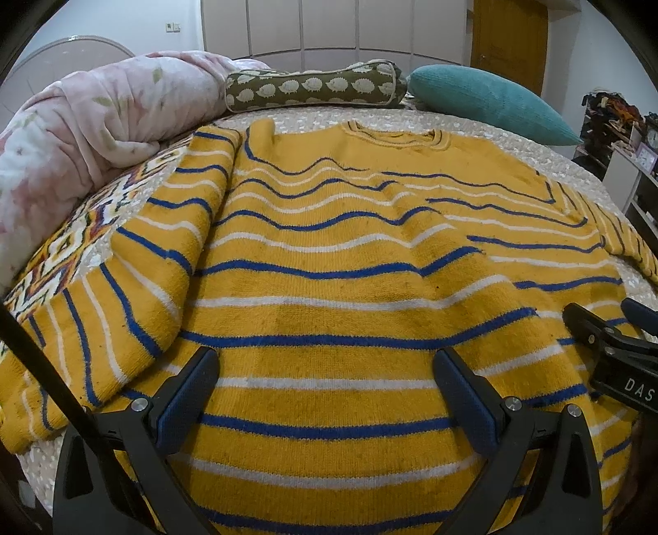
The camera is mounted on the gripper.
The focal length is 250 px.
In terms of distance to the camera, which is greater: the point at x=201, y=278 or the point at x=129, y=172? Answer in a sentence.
Seen from the camera, of the point at x=201, y=278 and the point at x=129, y=172 the further one is the point at x=129, y=172.
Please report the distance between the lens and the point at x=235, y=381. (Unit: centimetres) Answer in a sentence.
The point at x=235, y=381 appears at a camera distance of 10.0cm.
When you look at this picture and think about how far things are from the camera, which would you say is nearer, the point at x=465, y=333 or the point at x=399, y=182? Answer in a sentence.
Of the point at x=465, y=333 and the point at x=399, y=182, the lower depth value goes to the point at x=465, y=333.
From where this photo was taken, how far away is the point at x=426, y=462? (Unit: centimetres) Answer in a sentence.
Measured from the camera, the point at x=426, y=462 is 7.3cm away.
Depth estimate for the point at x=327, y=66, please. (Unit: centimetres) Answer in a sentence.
From the lens, the point at x=327, y=66 is about 149.0cm away.
